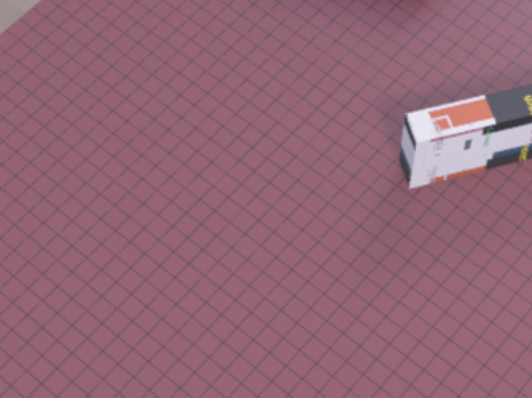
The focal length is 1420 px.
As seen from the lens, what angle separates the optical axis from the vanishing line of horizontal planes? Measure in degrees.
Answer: 60 deg.
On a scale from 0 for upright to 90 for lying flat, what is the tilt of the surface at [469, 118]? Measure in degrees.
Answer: 89 deg.
